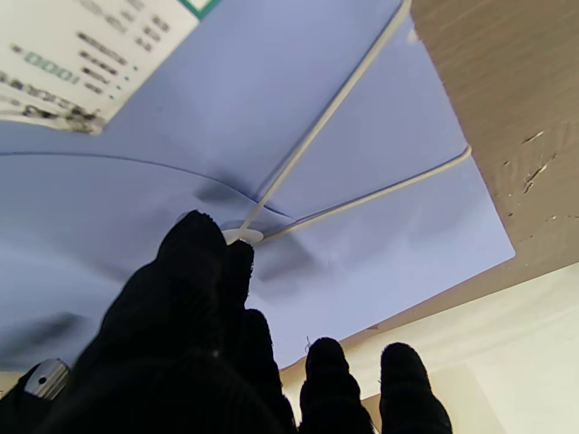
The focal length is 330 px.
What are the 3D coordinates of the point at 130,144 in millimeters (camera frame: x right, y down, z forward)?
(-47, -22, 96)

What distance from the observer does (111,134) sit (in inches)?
3.67

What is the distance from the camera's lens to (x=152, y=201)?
11.4cm

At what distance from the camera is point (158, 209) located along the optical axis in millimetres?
118

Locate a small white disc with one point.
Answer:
[242, 235]

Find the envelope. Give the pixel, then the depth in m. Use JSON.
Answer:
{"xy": [48, 228], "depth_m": 0.109}

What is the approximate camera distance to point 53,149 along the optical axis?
90 mm

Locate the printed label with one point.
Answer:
[30, 55]

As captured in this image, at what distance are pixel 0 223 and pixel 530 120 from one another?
0.217 metres

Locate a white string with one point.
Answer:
(319, 123)

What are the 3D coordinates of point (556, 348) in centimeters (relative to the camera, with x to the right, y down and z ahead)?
(28.6, 14.2, 36.4)

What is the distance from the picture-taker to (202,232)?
0.094 meters

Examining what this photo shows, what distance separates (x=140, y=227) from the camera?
122mm

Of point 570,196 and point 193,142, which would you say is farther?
point 570,196

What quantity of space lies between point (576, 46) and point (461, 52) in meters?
0.050

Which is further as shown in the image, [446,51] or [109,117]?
[446,51]

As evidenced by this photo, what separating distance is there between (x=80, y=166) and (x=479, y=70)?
14.1 cm

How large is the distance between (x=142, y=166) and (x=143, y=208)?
0.064 feet

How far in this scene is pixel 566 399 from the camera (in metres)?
0.341

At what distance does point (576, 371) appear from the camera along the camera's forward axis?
34.8cm

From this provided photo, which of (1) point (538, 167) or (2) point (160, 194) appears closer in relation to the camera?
(2) point (160, 194)
